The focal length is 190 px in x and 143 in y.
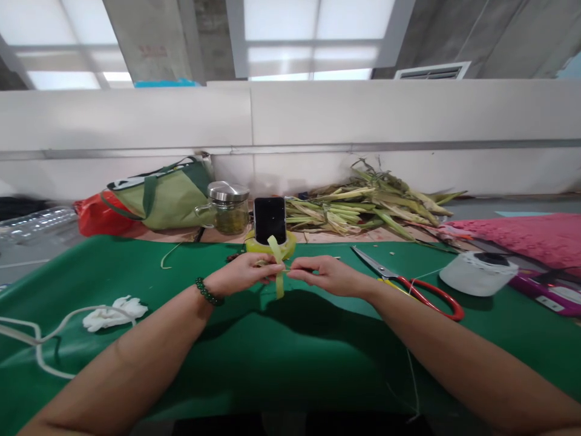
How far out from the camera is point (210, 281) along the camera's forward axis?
23.7 centimetres

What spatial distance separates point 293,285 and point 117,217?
2.007 ft

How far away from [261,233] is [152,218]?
31.6 cm

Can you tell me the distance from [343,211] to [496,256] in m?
0.317

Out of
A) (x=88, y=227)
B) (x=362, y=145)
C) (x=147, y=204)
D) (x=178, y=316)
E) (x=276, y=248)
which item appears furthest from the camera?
(x=362, y=145)

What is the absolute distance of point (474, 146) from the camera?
2.567ft

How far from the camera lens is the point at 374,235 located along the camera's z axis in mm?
594

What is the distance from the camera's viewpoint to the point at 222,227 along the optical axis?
1.704 ft

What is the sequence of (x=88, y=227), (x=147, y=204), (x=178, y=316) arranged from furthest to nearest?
(x=88, y=227) > (x=147, y=204) > (x=178, y=316)

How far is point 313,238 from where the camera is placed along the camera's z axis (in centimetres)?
54.4

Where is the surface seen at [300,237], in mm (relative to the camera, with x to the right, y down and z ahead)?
(25, 73, 545)

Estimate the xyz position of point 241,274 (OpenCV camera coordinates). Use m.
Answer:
(-0.067, 0.102, 0.247)

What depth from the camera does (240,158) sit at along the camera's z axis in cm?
63.1

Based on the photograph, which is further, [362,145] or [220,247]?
[362,145]

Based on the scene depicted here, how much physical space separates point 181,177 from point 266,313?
44.0 centimetres

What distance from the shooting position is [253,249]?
0.439m

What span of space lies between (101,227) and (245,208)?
0.443m

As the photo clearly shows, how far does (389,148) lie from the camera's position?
0.718 meters

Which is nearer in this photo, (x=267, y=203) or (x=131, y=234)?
(x=267, y=203)

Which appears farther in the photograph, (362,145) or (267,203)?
(362,145)

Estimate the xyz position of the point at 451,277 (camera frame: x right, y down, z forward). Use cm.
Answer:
(30.1, 15.2, 42.2)

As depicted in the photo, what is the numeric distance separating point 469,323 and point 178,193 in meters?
0.672

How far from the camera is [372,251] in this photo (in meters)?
0.507
